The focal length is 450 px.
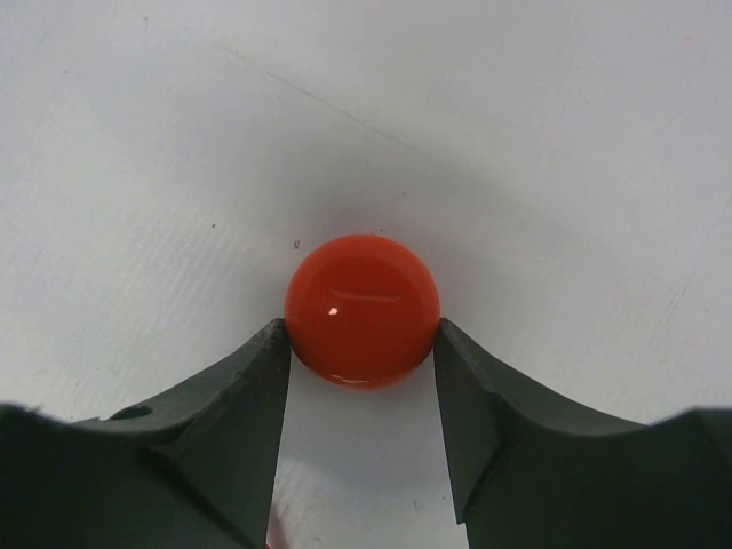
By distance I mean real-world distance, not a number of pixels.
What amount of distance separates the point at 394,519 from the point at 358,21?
0.17 metres

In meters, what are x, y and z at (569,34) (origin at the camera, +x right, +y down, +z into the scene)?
(0.073, -0.087, 0.159)

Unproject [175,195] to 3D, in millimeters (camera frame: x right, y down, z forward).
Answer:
(-67, -29, 154)

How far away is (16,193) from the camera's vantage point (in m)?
0.15

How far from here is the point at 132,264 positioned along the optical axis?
15.2 cm

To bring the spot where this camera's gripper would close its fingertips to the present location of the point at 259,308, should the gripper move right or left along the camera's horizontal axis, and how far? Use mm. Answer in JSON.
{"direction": "left", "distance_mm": 36}

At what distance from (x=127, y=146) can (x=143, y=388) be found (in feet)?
0.28

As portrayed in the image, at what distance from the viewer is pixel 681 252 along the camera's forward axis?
157mm

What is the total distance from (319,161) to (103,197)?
2.99 inches

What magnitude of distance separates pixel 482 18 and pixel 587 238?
0.286ft

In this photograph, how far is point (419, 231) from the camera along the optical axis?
155 mm

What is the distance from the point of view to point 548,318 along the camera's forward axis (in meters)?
0.15

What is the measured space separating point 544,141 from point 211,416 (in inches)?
5.56

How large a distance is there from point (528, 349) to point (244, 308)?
0.10 m

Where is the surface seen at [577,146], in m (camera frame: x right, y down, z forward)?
(0.074, -0.046, 0.157)

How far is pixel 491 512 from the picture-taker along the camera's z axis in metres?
0.09

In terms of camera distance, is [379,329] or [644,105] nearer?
[379,329]

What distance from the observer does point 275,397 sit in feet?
0.40

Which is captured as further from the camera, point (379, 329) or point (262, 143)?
point (262, 143)

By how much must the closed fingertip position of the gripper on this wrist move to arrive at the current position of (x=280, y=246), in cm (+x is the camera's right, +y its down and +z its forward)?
(-2.9, -2.8, 0.4)

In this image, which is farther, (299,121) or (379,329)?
(299,121)

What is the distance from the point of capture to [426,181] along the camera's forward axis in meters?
0.16

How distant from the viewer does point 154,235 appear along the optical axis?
0.502ft

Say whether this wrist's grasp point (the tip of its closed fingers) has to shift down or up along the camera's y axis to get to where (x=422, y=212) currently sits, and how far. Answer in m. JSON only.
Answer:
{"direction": "up", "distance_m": 0.040}

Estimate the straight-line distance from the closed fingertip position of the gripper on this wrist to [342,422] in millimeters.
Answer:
33
